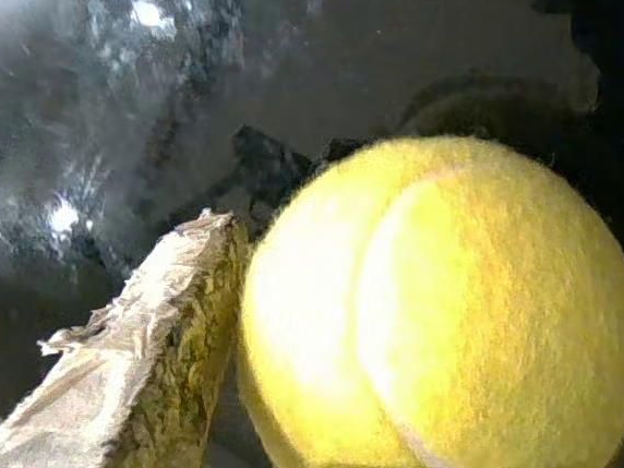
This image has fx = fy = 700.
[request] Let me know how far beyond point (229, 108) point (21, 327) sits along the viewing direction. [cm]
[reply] It's 4.0 centimeters deeper.
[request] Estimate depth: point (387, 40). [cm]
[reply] Its depth is about 13.9 centimeters.
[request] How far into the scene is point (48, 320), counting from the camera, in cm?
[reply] 19.2 centimeters.
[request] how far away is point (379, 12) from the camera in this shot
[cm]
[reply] The camera is 13.9 centimeters from point (379, 12).
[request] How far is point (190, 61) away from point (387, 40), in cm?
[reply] About 4.3 centimeters, straight-line.
